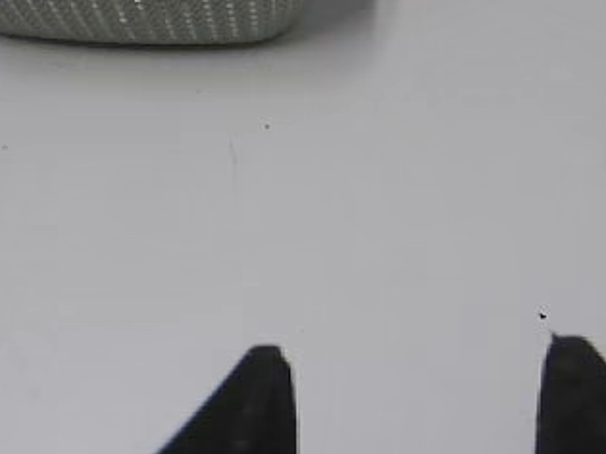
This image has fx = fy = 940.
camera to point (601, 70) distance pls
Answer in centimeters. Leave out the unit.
46.0
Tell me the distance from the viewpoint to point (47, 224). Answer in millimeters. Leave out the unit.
434
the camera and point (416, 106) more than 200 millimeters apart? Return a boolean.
true
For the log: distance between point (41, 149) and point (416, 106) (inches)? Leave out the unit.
7.0
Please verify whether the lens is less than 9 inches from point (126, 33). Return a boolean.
false
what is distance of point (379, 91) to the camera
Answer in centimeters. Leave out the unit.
46.4
